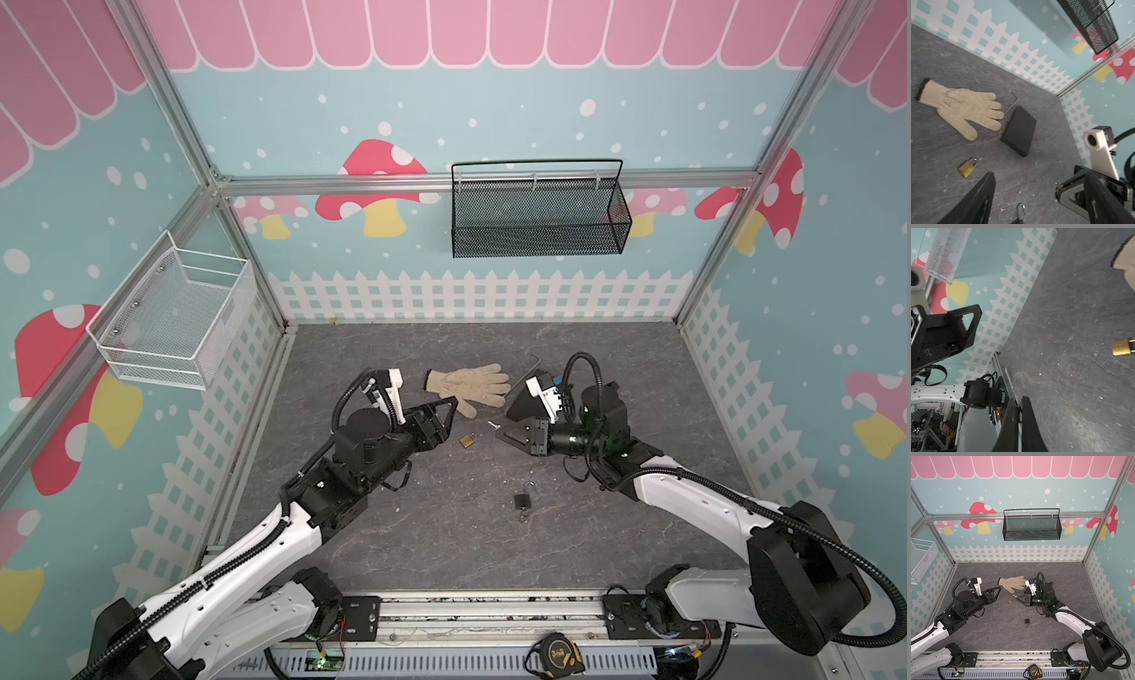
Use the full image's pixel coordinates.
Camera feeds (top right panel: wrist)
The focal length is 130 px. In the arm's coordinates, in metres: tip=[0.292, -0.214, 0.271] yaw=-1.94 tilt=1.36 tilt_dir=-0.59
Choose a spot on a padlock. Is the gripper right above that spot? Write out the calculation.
Padlock: pixel (967, 167)
Where the gripper would land: (934, 220)
Gap right in the image ≈ 0.017 m
Gap up in the image ≈ 0.086 m
Image right, in the arm's axes = (cos(yaw), sin(yaw)) = (cos(-1.94), sin(-1.94)) = (-0.361, -0.933)
Image up, in the arm's axes = (-sin(yaw), cos(yaw)) = (0.933, -0.361)
Move = gap right × image right + gap up × image up = 0.017 × (-0.361, -0.933) + 0.086 × (0.933, -0.361) = (0.074, -0.047) m
Target = tip + move = (0.292, -0.214) + (0.074, -0.047) = (0.366, -0.261) m
Length of the move = √(0.074² + (-0.047)²) = 0.088 m
Lined up (within 0.02 m)? 0.088 ≥ 0.02, so no
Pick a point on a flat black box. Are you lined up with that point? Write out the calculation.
Flat black box: pixel (1019, 133)
Where the gripper would land: (934, 220)
Gap right in the image ≈ 0.136 m
Gap up in the image ≈ 0.220 m
Image right, in the arm's axes = (cos(yaw), sin(yaw)) = (cos(-1.94), sin(-1.94)) = (-0.361, -0.933)
Image up, in the arm's axes = (-sin(yaw), cos(yaw)) = (0.933, -0.361)
Move = gap right × image right + gap up × image up = 0.136 × (-0.361, -0.933) + 0.220 × (0.933, -0.361) = (0.156, -0.206) m
Target = tip + move = (0.292, -0.214) + (0.156, -0.206) = (0.448, -0.420) m
Length of the move = √(0.156² + (-0.206)²) = 0.258 m
Lined up (within 0.02 m)? 0.258 ≥ 0.02, so no
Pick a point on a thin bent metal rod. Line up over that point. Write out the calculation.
Thin bent metal rod: pixel (1012, 105)
Where the gripper would land: (934, 220)
Gap right in the image ≈ 0.099 m
Gap up in the image ≈ 0.341 m
Image right, in the arm's axes = (cos(yaw), sin(yaw)) = (cos(-1.94), sin(-1.94)) = (-0.361, -0.933)
Image up, in the arm's axes = (-sin(yaw), cos(yaw)) = (0.933, -0.361)
Move = gap right × image right + gap up × image up = 0.099 × (-0.361, -0.933) + 0.341 × (0.933, -0.361) = (0.282, -0.215) m
Target = tip + move = (0.292, -0.214) + (0.282, -0.215) = (0.574, -0.429) m
Length of the move = √(0.282² + (-0.215)²) = 0.355 m
Lined up before moving (within 0.02 m)? 0.355 ≥ 0.02, so no
